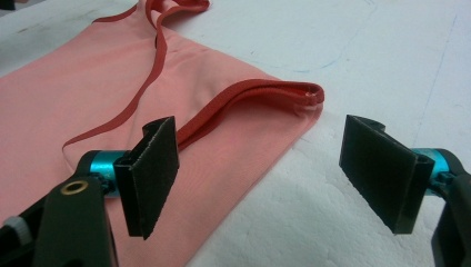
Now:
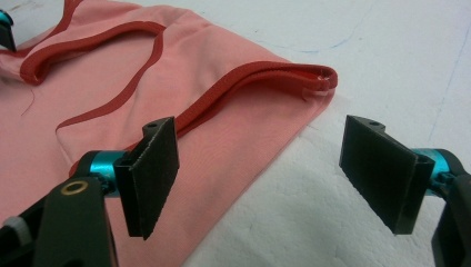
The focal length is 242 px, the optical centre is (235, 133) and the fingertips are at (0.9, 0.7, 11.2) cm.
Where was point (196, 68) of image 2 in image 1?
[193, 87]
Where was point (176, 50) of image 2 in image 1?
[174, 71]
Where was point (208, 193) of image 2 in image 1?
[207, 200]
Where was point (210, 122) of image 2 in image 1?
[208, 137]
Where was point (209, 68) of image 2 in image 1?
[205, 86]
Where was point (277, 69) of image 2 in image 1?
[268, 86]
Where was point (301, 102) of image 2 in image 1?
[293, 117]
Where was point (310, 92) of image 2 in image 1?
[301, 107]
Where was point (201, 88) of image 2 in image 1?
[198, 105]
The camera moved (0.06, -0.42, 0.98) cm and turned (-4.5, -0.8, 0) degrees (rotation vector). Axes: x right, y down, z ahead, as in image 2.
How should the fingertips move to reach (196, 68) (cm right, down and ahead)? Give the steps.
Match in image 1: (193, 87)
Lens distortion: small
Without the rotation = (193, 87) rotated by (4.5, 0.8, 0) degrees = (196, 67)
Parallax in y = 67 - 68 = -1 px, too small to triangulate
Depth by eye ≈ 18.1 cm
Right of the camera = (x - centre x) * depth / focal length = (196 - 235) * 18.1 / 242 = -2.9 cm
Down from the camera = (y - centre y) * depth / focal length = (68 - 133) * 18.1 / 242 = -4.9 cm
From the fingertips = (right, down, depth) - fingertips = (-2.9, -4.9, 18.1) - (0.9, 0.7, 11.2) = (-3.8, -5.6, 6.9) cm
Would the fingertips close on that exact spot? no
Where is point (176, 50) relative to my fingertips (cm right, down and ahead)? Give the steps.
Match in image 1: (174, 71)
Lens distortion: small
Without the rotation = (174, 71) rotated by (4.5, 0.8, 0) degrees = (176, 51)
Parallax in y = 51 - 50 = 1 px, too small to triangulate
Depth by eye ≈ 19.6 cm
Right of the camera = (x - centre x) * depth / focal length = (176 - 235) * 19.6 / 242 = -4.8 cm
Down from the camera = (y - centre y) * depth / focal length = (50 - 133) * 19.6 / 242 = -6.7 cm
From the fingertips = (right, down, depth) - fingertips = (-4.8, -6.7, 19.6) - (0.9, 0.7, 11.2) = (-5.7, -7.4, 8.4) cm
Would the fingertips close on that exact spot? no
